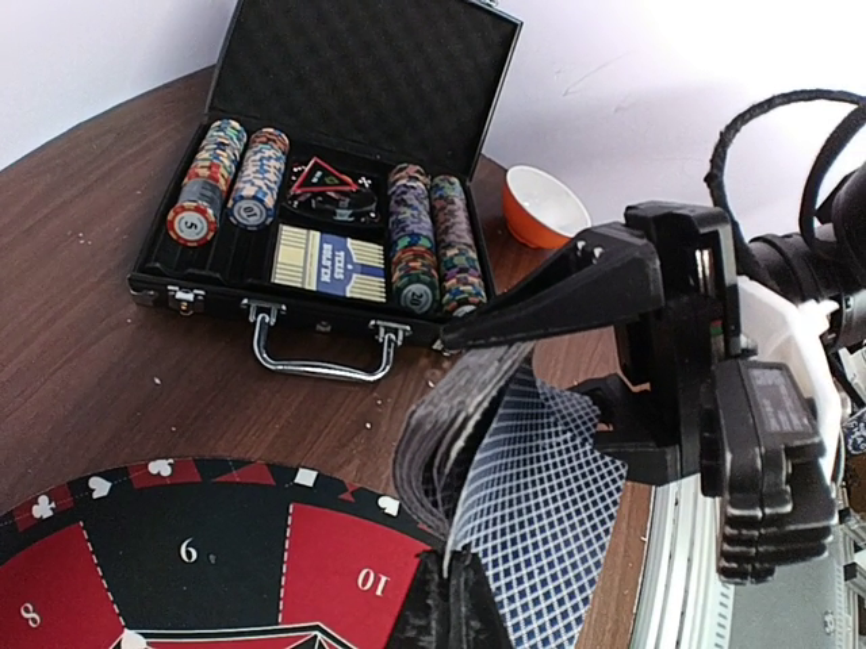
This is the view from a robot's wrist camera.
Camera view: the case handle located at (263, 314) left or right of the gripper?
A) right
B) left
B)

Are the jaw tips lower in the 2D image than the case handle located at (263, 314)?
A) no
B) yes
B)

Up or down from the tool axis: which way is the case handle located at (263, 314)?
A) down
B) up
A)

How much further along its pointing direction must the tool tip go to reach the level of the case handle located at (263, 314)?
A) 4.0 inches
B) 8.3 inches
B)

